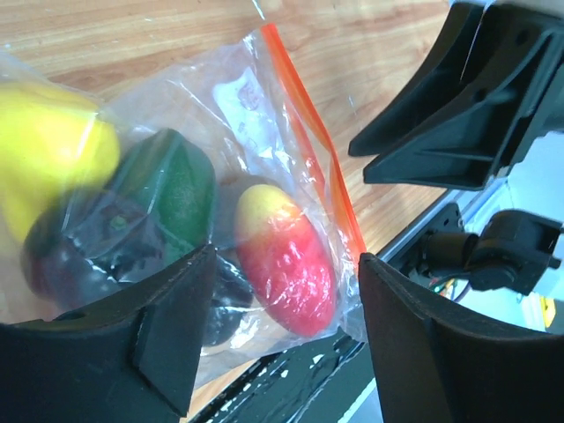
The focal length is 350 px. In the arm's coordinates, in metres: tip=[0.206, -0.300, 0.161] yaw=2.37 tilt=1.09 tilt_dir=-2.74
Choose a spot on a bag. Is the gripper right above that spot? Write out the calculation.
Bag: pixel (139, 166)
Spot straight below the gripper: (218, 252)
Offset right in the picture ≈ -0.044 m
Offset up in the picture ≈ 0.047 m
Picture right, in the arm's axes = (cos(yaw), sin(yaw)) = (cos(2.37), sin(2.37)) = (-0.717, 0.697)
Picture up, in the arm's axes = (-sin(yaw), cos(yaw)) = (-0.697, -0.717)
Move = offset right * picture right + offset up * picture up = -0.044 * (-0.717, 0.697) + 0.047 * (-0.697, -0.717) = (-0.001, -0.064) m
Target = tip + move = (0.206, -0.300) + (-0.001, -0.064) = (0.205, -0.364) m
Length of the move = sqrt((-0.001)^2 + (-0.064)^2) = 0.064 m
Lined up (within 0.02 m)? 0.064 >= 0.02, so no
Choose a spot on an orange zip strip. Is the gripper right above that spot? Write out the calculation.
Orange zip strip: pixel (345, 216)
Spot straight below the gripper: (218, 252)
Offset right in the picture ≈ 0.190 m
Offset up in the picture ≈ 0.038 m
Picture right, in the arm's axes = (cos(yaw), sin(yaw)) = (cos(2.37), sin(2.37)) = (-0.717, 0.697)
Picture up, in the arm's axes = (-sin(yaw), cos(yaw)) = (-0.697, -0.717)
Move = offset right * picture right + offset up * picture up = 0.190 * (-0.717, 0.697) + 0.038 * (-0.697, -0.717) = (-0.163, 0.105) m
Target = tip + move = (0.206, -0.300) + (-0.163, 0.105) = (0.043, -0.195) m
Length of the move = sqrt((-0.163)^2 + 0.105^2) = 0.194 m
Lined up (within 0.02 m)? 0.194 >= 0.02, so no
